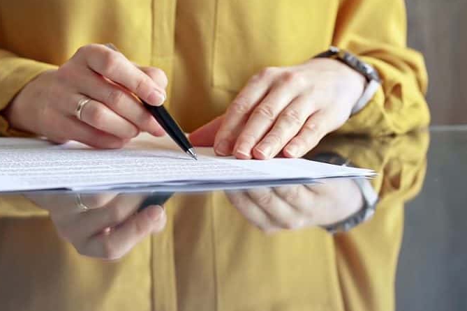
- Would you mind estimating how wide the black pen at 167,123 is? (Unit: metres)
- About 0.012 m across.
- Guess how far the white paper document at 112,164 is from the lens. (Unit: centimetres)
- It's 101.6 cm away.
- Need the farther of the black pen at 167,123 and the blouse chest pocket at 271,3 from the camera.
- That would be the blouse chest pocket.
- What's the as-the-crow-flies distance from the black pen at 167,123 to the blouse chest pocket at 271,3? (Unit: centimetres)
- Looks like 39.0 cm.
